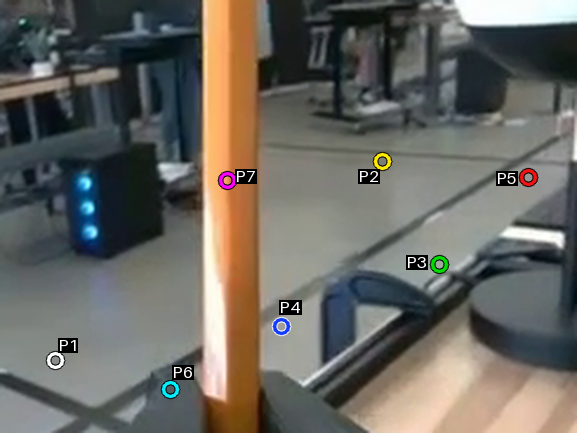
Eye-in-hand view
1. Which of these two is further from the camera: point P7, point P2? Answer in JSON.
{"answer": "point P2"}
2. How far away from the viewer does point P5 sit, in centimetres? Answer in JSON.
{"answer_cm": 447}
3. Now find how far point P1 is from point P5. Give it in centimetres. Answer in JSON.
{"answer_cm": 293}
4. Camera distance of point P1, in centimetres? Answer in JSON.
{"answer_cm": 258}
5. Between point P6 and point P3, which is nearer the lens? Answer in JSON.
{"answer": "point P6"}
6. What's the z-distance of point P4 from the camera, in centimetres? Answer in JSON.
{"answer_cm": 271}
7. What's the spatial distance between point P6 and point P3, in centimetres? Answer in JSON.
{"answer_cm": 323}
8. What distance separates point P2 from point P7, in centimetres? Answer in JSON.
{"answer_cm": 506}
